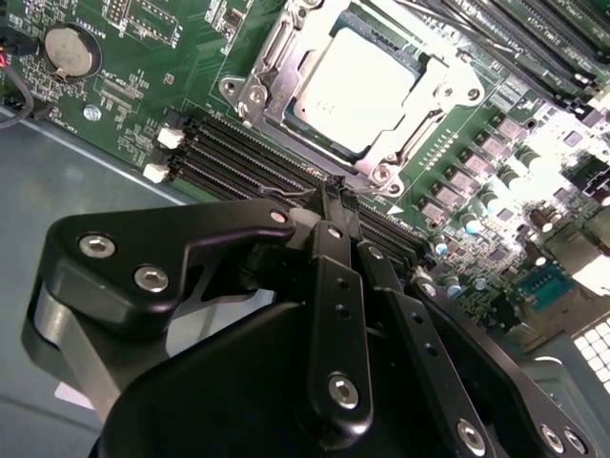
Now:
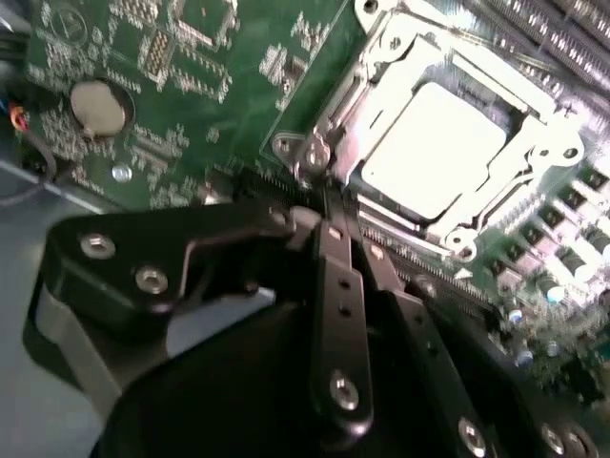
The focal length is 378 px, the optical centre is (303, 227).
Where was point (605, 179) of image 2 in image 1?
[504, 117]
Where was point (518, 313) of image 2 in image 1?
[444, 245]
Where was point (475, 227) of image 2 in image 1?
[398, 163]
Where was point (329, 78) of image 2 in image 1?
[263, 25]
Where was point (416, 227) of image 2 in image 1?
[347, 163]
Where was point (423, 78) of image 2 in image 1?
[339, 24]
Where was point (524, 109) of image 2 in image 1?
[429, 52]
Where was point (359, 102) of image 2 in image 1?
[287, 46]
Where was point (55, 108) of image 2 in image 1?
[33, 52]
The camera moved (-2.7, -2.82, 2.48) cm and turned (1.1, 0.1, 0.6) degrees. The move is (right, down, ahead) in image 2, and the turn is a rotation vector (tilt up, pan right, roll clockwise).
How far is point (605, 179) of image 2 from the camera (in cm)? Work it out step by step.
Same point in image 1: (504, 117)
Lens distortion: small
Corrected for the turn = (504, 117) rotated by (-1.1, -0.1, -0.6) degrees = (501, 123)
Parallax in x = 501 - 605 = -104 px
Pixels from centre = 501 - 303 = 198 px
Depth = (focal length * move right - pixels from centre * move ahead) / parallax = (378 * (-2.7) - 198 * 2.48) / (-104) = (-1020.6 - 491.04) / (-104) = -1511.64 / (-104) = 14.5 cm
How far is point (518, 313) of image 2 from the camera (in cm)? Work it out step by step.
Same point in image 1: (444, 245)
Lens distortion: small
Corrected for the turn = (444, 245) rotated by (-1.1, -0.1, -0.6) degrees = (444, 251)
Parallax in x = 444 - 518 = -74 px
Pixels from centre = 444 - 303 = 141 px
Depth = (focal length * move right - pixels from centre * move ahead) / parallax = (378 * (-2.7) - 141 * 2.48) / (-74) = (-1020.6 - 349.68) / (-74) = -1370.28 / (-74) = 18.5 cm
